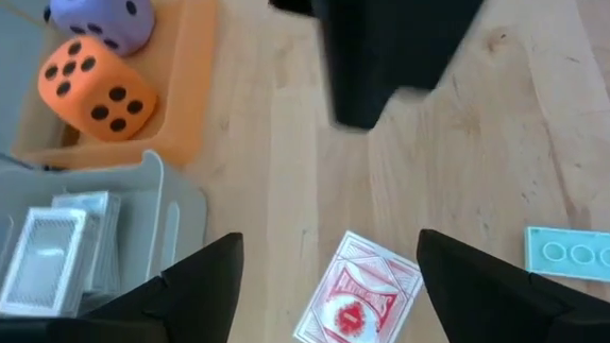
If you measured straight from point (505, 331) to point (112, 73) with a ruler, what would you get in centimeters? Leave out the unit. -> 37
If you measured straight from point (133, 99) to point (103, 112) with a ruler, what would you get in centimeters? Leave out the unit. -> 3
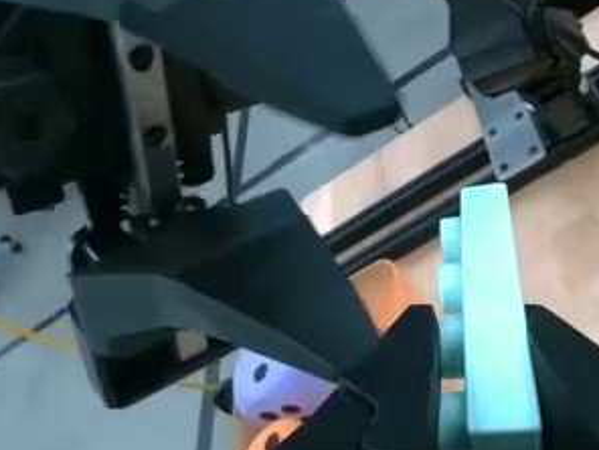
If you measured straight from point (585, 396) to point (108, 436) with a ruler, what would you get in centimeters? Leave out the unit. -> 270
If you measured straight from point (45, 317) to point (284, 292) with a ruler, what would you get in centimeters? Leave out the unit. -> 375
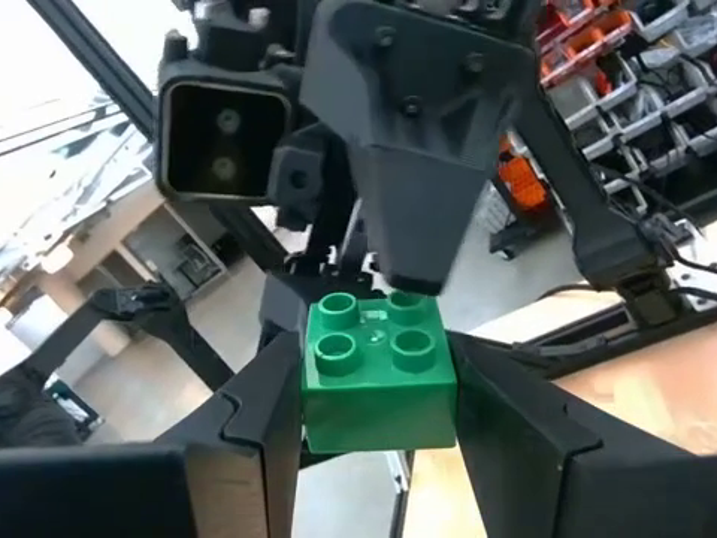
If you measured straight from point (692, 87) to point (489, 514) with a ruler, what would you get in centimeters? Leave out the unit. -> 227
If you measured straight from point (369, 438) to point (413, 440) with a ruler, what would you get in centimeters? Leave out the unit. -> 1
